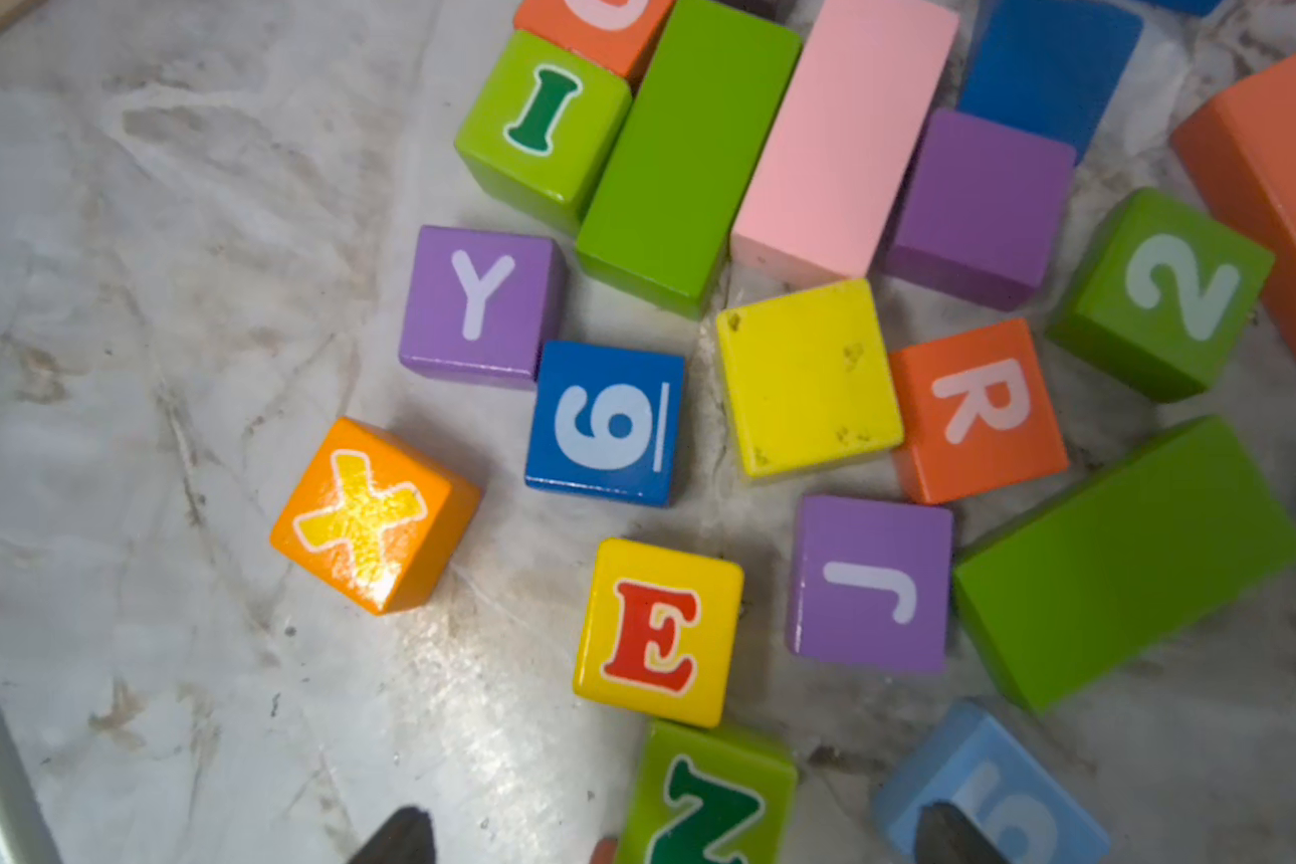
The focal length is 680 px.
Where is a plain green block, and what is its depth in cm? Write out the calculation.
Position in the image: (667, 203)
Edge pixels: (632, 293), (747, 14)
Apparent span = sqrt((747 - 632)^2 + (293 - 14)^2) = 302 px
Physical span ≈ 6.1 cm
Distance from the camera = focal length * physical span / apparent span = 680 * 6.1 / 302 = 13.7 cm
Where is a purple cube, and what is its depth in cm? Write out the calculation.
Position in the image: (486, 282)
Edge pixels: (408, 295), (561, 318)
Apparent span = sqrt((561 - 408)^2 + (318 - 295)^2) = 155 px
Physical span ≈ 3.2 cm
Distance from the camera = focal length * physical span / apparent span = 680 * 3.2 / 155 = 14.0 cm
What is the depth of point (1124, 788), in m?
0.137
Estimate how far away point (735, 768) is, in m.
0.124
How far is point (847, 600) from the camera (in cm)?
13.0
